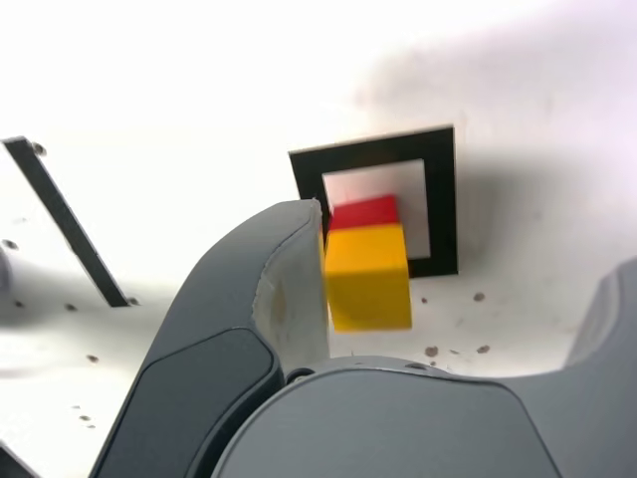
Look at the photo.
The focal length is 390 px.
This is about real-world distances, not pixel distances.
distance from point (410, 230) to point (618, 97) is roughly thirteen centimetres
The camera depth at point (410, 230) is twenty-six centimetres.
Point (92, 194) lies at a distance from point (227, 92) of about thirteen centimetres.
